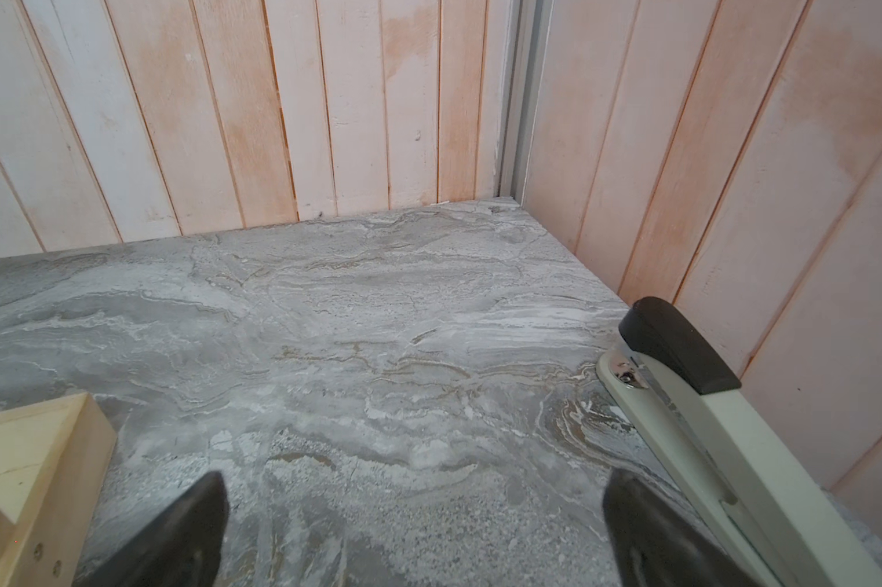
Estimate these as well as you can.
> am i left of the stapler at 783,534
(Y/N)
Y
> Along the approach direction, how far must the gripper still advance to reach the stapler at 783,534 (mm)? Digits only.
40
